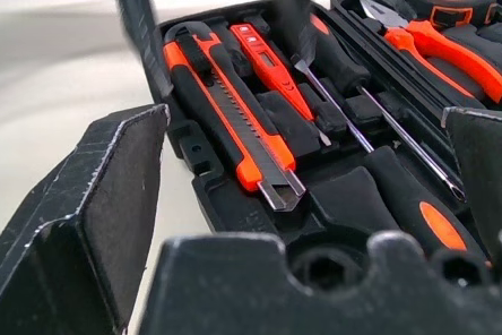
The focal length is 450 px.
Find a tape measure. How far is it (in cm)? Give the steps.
Pixel: (447, 3)
Endpoints: (410, 4), (495, 4)
Apparent size = 495 - 410 = 85 px
Physical size ≈ 6.6 cm
Depth = focal length · physical size / apparent size = 450 · 6.6 / 85 = 34.9 cm
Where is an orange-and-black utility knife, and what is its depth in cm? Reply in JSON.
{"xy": [416, 37], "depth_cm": 31.3}
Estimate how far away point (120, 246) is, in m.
0.07
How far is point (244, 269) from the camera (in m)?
0.05
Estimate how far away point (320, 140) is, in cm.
24.5
